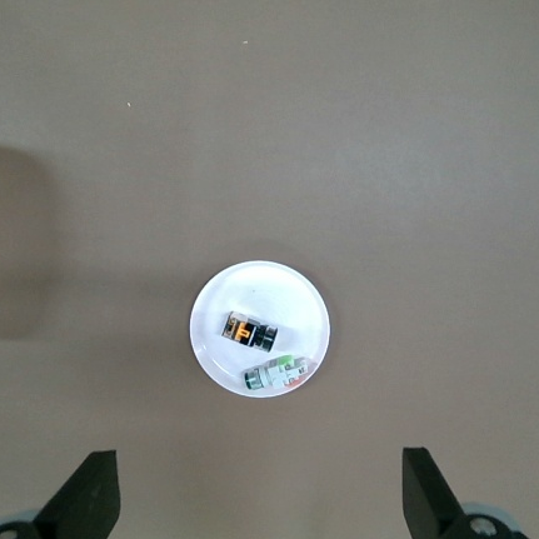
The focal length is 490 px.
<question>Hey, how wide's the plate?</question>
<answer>Around 18.4 cm</answer>
